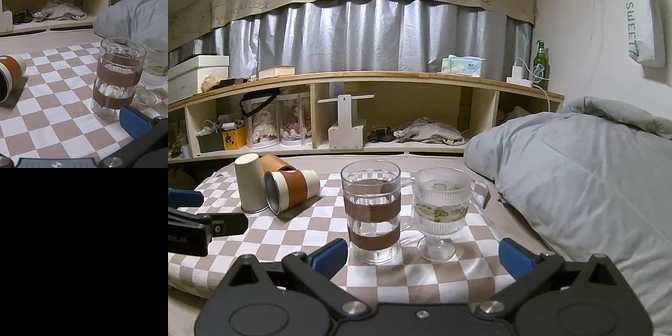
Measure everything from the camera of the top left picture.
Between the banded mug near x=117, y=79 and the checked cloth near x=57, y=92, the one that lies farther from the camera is the checked cloth.
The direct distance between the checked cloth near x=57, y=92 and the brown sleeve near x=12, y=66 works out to 10.6 cm.
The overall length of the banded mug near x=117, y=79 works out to 14.2 cm.
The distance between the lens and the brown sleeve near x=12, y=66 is 35.6 cm.
